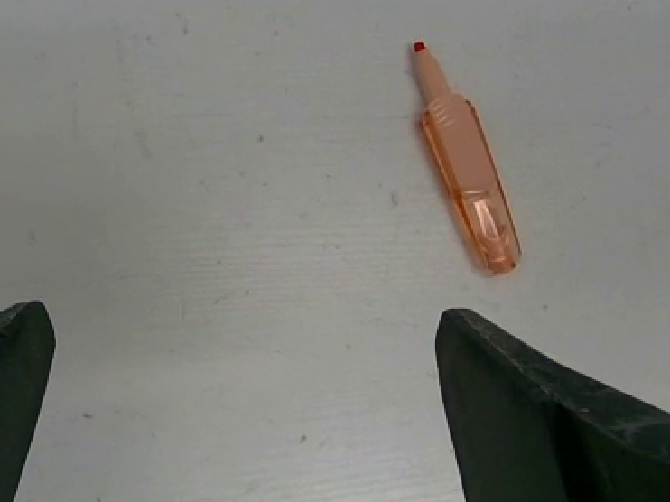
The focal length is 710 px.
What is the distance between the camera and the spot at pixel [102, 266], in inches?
approximately 12.1 inches

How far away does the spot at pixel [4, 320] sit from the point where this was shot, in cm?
approximately 12.6 centimetres

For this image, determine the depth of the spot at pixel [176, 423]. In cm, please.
approximately 30.5 centimetres

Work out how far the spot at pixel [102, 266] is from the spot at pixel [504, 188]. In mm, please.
approximately 195 millimetres

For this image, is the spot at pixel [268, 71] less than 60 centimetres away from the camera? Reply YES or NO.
YES

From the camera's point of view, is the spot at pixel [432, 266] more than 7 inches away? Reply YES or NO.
YES

